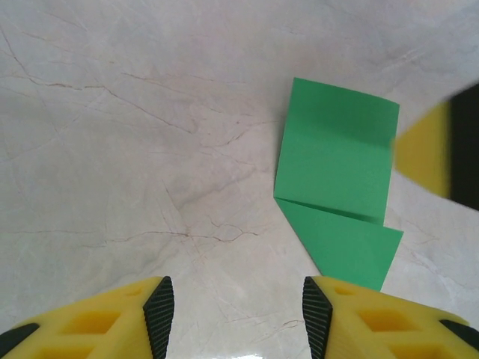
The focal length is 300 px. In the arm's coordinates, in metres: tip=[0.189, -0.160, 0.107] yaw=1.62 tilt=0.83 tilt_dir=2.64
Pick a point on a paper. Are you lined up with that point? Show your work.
Paper: pixel (331, 186)
Going straight down, the gripper lands at: (157, 271)
Offset right in the picture: about 0.126 m
Offset up in the picture: about 0.059 m
Picture right, in the arm's axes = (cos(yaw), sin(yaw)) = (cos(1.62), sin(1.62)) = (-0.049, 0.999)
Picture up, in the arm's axes = (-sin(yaw), cos(yaw)) = (-0.999, -0.049)
Move = offset right * picture right + offset up * picture up = 0.126 * (-0.049, 0.999) + 0.059 * (-0.999, -0.049) = (-0.065, 0.123) m
Goal = tip + move = (0.189, -0.160) + (-0.065, 0.123) = (0.124, -0.037) m
Distance to move = sqrt((-0.065)^2 + 0.123^2) = 0.139 m
Lined up (within 0.02 m)? 0.139 >= 0.02, so no
